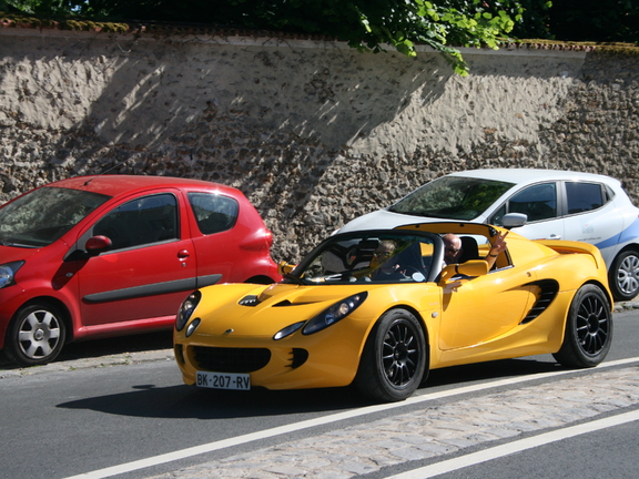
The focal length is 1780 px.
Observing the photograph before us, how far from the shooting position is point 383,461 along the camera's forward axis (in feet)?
31.5

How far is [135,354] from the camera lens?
712 inches

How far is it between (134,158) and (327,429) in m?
14.4

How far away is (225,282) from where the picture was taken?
1905 cm

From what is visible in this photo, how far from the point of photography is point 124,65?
82.6 ft

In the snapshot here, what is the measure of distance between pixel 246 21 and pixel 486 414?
17.5 meters

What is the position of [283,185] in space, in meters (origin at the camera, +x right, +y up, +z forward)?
(-0.57, 0.85, 28.01)

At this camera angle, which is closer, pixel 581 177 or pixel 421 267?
pixel 421 267

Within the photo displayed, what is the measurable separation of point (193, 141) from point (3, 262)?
10219mm

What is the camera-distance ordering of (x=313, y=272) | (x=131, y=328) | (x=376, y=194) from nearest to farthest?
(x=313, y=272), (x=131, y=328), (x=376, y=194)

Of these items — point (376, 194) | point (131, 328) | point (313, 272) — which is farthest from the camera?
point (376, 194)

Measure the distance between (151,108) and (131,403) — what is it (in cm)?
1257

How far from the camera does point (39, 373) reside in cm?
1598

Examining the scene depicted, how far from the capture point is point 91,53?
24.7 meters

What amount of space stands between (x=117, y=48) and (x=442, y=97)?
7.97 m

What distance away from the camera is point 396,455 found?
9.86 m

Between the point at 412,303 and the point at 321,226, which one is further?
the point at 321,226

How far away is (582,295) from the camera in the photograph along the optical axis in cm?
1562

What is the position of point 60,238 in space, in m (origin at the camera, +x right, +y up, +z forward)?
(-2.48, 0.01, 17.02)

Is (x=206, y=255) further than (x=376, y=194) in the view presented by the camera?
No

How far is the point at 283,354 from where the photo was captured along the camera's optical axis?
1247 cm

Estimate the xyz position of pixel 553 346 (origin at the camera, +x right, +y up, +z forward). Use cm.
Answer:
(201, -92, 1533)

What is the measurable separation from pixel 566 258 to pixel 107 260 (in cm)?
448
